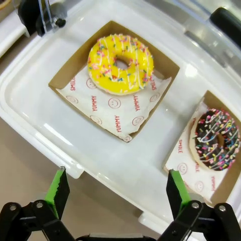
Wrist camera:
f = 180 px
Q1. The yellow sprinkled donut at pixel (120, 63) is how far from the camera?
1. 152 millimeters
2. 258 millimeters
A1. 2

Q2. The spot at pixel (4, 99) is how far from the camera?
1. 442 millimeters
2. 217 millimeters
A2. 2

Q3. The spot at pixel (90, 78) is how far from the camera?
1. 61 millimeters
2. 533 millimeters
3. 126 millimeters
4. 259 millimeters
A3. 4

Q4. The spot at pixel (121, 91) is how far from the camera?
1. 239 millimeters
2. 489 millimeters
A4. 1

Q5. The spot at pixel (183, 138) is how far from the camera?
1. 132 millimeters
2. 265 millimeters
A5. 2

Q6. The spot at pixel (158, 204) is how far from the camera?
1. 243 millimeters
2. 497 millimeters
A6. 1

